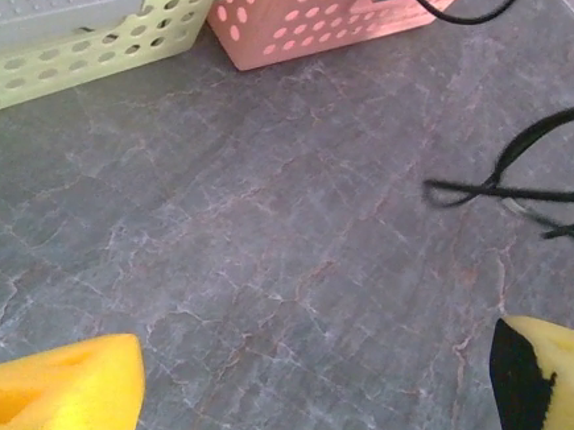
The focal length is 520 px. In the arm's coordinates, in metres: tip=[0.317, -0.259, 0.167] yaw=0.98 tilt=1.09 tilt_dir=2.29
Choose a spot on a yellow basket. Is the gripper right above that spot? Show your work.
Yellow basket: at (0, 32)
Going straight down, the gripper lands at: (152, 424)
Error right in the image ≈ -0.085 m
Error up in the image ≈ 0.111 m
Image right, in the arm's axes = (cos(yaw), sin(yaw)) = (cos(0.98), sin(0.98)) = (0.557, 0.830)
Image up, in the arm's axes = (-sin(yaw), cos(yaw)) = (-0.830, 0.557)
Move = error right * image right + error up * image up = -0.085 * (0.557, 0.830) + 0.111 * (-0.830, 0.557) = (-0.139, -0.009) m
Goal = tip + move = (0.317, -0.259) + (-0.139, -0.009) = (0.178, -0.268) m
Length of the move = sqrt((-0.139)^2 + (-0.009)^2) = 0.139 m
Lined up (within 0.02 m)? 0.139 >= 0.02, so no
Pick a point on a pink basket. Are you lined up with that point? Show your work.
Pink basket: at (298, 3)
Going straight down, the gripper lands at: (152, 424)
Error right in the image ≈ 0.030 m
Error up in the image ≈ 0.190 m
Image right, in the arm's axes = (cos(yaw), sin(yaw)) = (cos(0.98), sin(0.98)) = (0.557, 0.830)
Image up, in the arm's axes = (-sin(yaw), cos(yaw)) = (-0.830, 0.557)
Move = error right * image right + error up * image up = 0.030 * (0.557, 0.830) + 0.190 * (-0.830, 0.557) = (-0.141, 0.131) m
Goal = tip + move = (0.317, -0.259) + (-0.141, 0.131) = (0.176, -0.128) m
Length of the move = sqrt((-0.141)^2 + 0.131^2) = 0.192 m
Lined up (within 0.02 m)? 0.192 >= 0.02, so no
